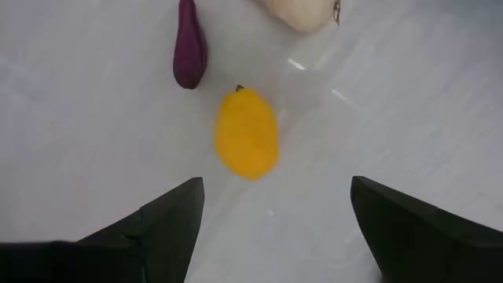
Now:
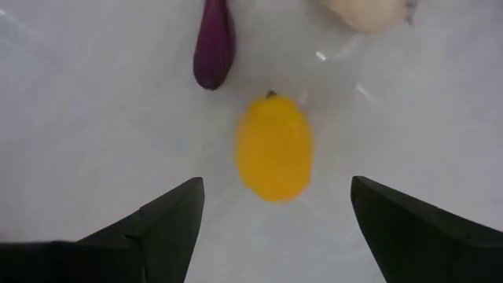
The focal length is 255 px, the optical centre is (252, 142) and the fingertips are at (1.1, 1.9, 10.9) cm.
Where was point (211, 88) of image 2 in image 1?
[189, 87]
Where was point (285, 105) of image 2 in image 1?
[252, 95]
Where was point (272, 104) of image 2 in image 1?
[241, 96]
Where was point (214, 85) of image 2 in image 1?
[191, 83]
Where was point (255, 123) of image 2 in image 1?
[228, 113]
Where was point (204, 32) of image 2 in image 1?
[180, 41]
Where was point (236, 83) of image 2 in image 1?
[212, 85]
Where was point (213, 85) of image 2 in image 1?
[191, 83]
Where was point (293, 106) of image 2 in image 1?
[258, 96]
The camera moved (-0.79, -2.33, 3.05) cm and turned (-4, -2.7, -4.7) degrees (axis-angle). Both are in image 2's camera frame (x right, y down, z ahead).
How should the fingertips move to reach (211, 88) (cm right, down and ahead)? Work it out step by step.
Match in image 1: (189, 87)
Lens distortion: small
Corrected for the turn = (189, 87) rotated by (4, 2.7, 4.7) degrees = (206, 64)
Disparity in y = 64 - 88 = -24 px
Pixels from centre = 64 - 142 = -78 px
Depth = (focal length * move down - pixels from centre * move ahead) / disparity = (255 * (-2.33) - (-78) * 3.05) / (-24) = (-594.15 - (-237.9)) / (-24) = -356.25 / (-24) = 14.8 cm
Right of the camera = (x - centre x) * depth / focal length = (211 - 252) * 14.8 / 255 = -2.4 cm
Down from the camera = (y - centre y) * depth / focal length = (88 - 142) * 14.8 / 255 = -3.1 cm
Offset = (right, down, depth) - fingertips = (-2.4, -3.1, 14.8) - (1.1, 1.9, 10.9) = (-3.5, -5.0, 3.9) cm
Would the fingertips close on that exact spot? no
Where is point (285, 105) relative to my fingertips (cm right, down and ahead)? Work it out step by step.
Match in image 1: (252, 95)
Lens distortion: small
Corrected for the turn = (252, 95) rotated by (4, 2.7, 4.7) degrees = (269, 77)
Disparity in y = 77 - 105 = -28 px
Pixels from centre = 77 - 142 = -65 px
Depth = (focal length * move down - pixels from centre * move ahead) / disparity = (255 * (-2.33) - (-65) * 3.05) / (-28) = (-594.15 - (-198.25)) / (-28) = -395.9 / (-28) = 14.1 cm
Right of the camera = (x - centre x) * depth / focal length = (285 - 252) * 14.1 / 255 = 1.8 cm
Down from the camera = (y - centre y) * depth / focal length = (105 - 142) * 14.1 / 255 = -2.0 cm
Offset = (right, down, depth) - fingertips = (1.8, -2.0, 14.1) - (1.1, 1.9, 10.9) = (0.7, -3.9, 3.2) cm
Would the fingertips close on that exact spot? no
